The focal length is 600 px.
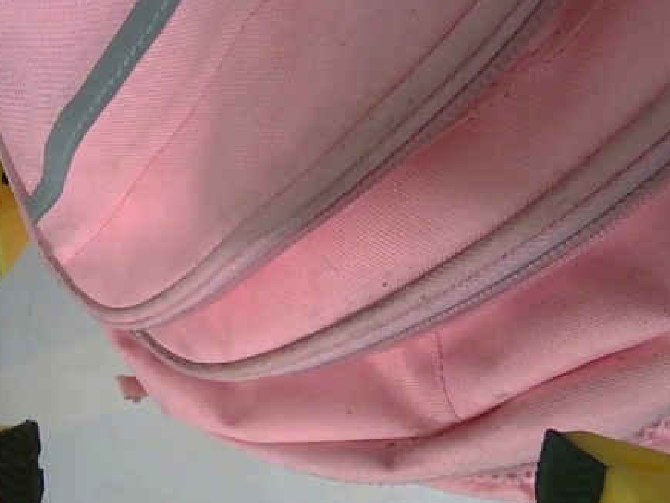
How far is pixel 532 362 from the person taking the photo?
14.5 centimetres

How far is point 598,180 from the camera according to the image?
0.386 ft

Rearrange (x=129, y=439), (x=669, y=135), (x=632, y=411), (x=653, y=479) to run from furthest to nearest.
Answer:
(x=129, y=439)
(x=632, y=411)
(x=669, y=135)
(x=653, y=479)

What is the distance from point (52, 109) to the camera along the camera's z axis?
182 mm

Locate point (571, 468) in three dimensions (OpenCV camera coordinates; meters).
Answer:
(0.033, 0.031, 0.088)

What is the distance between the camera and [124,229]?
178 millimetres

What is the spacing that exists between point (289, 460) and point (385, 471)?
0.037 meters

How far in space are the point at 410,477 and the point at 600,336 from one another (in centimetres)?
6.8

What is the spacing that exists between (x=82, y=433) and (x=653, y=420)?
1.181 ft

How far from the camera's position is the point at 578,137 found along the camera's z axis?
120mm

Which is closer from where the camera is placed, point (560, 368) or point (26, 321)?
point (560, 368)

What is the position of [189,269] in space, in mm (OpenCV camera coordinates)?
(-41, 5, 166)

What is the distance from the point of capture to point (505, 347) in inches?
5.94

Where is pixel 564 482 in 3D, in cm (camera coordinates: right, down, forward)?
(3.3, 3.3, 9.0)

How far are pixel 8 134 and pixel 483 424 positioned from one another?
182 mm

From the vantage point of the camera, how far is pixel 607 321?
0.444 feet

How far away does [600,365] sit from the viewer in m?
0.142

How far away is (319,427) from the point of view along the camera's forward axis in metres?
0.188

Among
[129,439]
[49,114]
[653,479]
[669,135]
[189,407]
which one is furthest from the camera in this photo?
[129,439]

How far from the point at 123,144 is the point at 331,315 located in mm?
77

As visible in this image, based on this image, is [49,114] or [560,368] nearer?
[560,368]

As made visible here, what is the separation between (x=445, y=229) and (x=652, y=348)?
5.1 centimetres

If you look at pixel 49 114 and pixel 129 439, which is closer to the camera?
pixel 49 114
